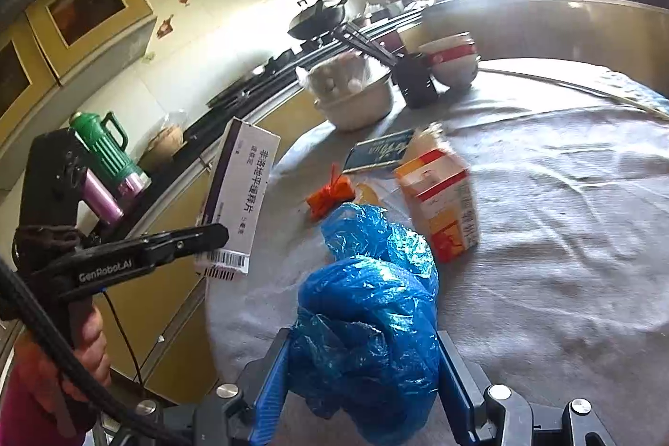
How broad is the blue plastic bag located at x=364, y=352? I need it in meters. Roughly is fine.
0.05
